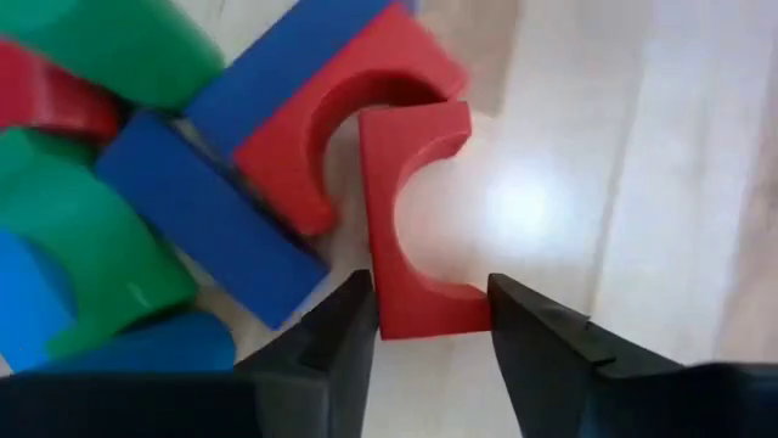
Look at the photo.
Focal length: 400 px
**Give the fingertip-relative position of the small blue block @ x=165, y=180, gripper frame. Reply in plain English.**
7.9 cm to the left, 2.6 cm up and 1.9 cm forward in the hand's frame.

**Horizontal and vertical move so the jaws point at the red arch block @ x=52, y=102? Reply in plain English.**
Adjust 10.5 cm to the left and 4.9 cm up.

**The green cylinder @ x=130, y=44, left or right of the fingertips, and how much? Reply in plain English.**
Estimate: 7.1 cm to the left.

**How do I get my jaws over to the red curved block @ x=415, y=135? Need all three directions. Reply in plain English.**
The move is 0.6 cm to the left, 4.1 cm up and 0.7 cm forward.

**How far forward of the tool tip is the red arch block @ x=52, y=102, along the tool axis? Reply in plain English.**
Something like 1.7 cm.

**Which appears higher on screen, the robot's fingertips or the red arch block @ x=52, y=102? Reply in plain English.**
In the image, the red arch block @ x=52, y=102 appears higher than the robot's fingertips.

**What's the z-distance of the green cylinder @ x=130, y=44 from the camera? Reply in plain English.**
The camera is 8.9 cm from the green cylinder @ x=130, y=44.

